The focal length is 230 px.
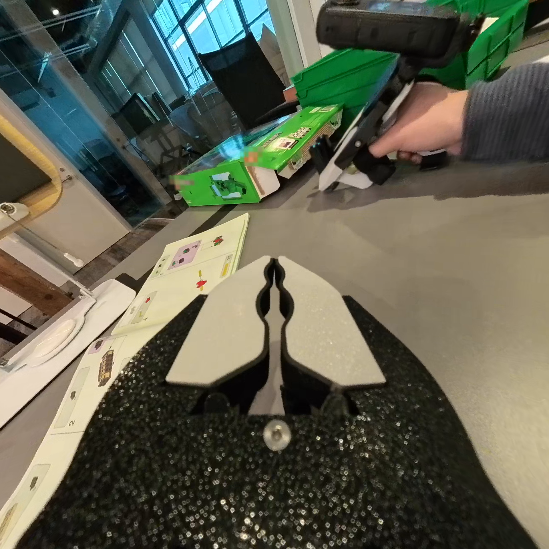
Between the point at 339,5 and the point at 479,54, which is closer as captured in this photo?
the point at 339,5

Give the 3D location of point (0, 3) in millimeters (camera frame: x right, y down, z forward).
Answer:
(-2637, -2602, 2214)

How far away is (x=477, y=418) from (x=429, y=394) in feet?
0.29

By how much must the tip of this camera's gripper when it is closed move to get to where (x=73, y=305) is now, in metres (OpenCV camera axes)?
(-0.379, 0.068, 0.289)

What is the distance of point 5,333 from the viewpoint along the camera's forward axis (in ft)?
4.48

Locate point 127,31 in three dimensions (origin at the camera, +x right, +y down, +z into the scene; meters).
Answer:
(-2.716, -4.470, 4.244)

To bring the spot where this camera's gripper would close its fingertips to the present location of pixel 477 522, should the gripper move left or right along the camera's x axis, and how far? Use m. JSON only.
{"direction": "right", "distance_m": 0.034}

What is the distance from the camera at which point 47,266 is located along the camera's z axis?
2.78m

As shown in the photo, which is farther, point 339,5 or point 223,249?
point 223,249

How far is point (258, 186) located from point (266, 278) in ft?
1.05

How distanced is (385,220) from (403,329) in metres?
0.13

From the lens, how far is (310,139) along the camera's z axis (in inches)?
14.48

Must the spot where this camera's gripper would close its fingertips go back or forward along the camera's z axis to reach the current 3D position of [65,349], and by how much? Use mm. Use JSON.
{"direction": "forward", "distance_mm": 175}

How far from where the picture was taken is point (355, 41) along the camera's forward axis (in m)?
0.20

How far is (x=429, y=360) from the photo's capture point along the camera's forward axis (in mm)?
139

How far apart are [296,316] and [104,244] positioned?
395.3 cm

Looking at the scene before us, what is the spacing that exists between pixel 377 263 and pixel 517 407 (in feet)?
0.41

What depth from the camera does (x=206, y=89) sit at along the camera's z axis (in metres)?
3.33

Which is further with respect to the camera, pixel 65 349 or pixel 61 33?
pixel 61 33

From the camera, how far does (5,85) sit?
94.14 inches

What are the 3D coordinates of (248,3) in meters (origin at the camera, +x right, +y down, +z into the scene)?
(-0.390, -4.133, 3.510)

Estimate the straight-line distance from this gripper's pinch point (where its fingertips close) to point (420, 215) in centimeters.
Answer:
17.3

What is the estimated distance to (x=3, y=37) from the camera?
2.34m

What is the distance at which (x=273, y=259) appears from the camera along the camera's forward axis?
4.88 inches

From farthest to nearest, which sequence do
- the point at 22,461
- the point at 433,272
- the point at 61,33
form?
the point at 61,33
the point at 22,461
the point at 433,272

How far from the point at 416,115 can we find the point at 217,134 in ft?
12.42

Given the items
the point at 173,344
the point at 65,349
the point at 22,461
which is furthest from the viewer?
the point at 65,349
